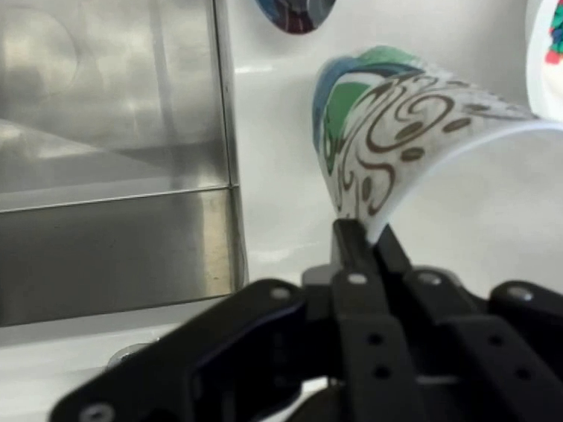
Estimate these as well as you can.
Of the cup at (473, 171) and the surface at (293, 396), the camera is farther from the cup at (473, 171).
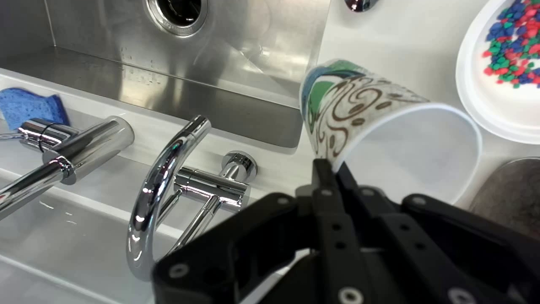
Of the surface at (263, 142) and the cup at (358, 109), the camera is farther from the surface at (263, 142).
